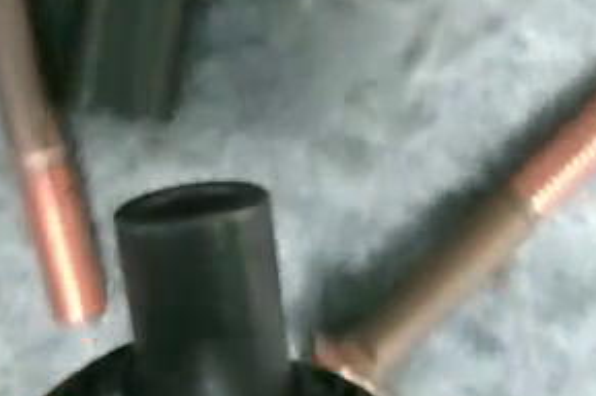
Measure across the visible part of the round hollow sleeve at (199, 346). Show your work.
Actual size ≈ 1.8 cm
Opposite edges: (136, 355), (285, 334)
Apparent size = √((285 − 136)² + (355 − 334)²) = 150 px
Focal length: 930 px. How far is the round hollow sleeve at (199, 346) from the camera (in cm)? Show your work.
Distance from the camera = focal length × actual size / apparent size = 930 × 1.8 / 150 = 11.2 cm
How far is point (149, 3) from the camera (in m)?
0.14
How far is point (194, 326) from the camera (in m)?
0.10
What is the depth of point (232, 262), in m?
0.10
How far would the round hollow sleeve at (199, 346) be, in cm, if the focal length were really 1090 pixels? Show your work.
Distance from the camera = focal length × actual size / apparent size = 1090 × 1.8 / 150 = 13.1 cm
